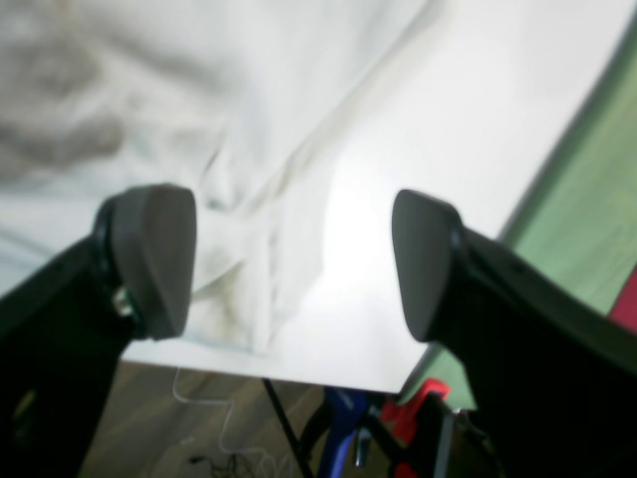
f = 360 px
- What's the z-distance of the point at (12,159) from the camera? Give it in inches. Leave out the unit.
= 5.5
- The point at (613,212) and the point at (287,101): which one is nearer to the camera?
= point at (287,101)
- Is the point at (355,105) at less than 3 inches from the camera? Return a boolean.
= false
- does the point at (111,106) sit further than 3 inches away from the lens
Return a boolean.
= true
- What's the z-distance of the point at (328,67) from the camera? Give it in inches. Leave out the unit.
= 6.8
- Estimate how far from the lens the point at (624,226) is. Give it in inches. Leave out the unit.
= 12.7
